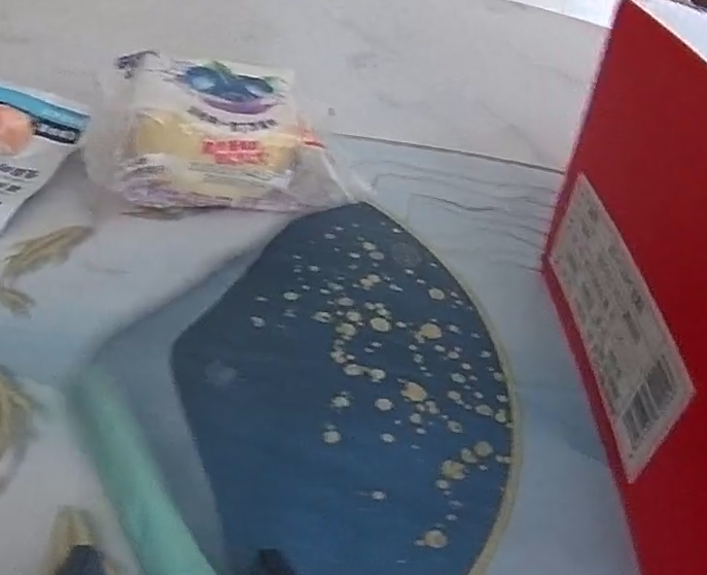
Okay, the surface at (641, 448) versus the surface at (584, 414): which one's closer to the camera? surface at (641, 448)
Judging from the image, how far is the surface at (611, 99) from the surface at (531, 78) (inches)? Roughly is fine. 9
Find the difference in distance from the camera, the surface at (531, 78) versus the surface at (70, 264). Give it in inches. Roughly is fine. 8
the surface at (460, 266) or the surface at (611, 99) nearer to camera surface at (611, 99)
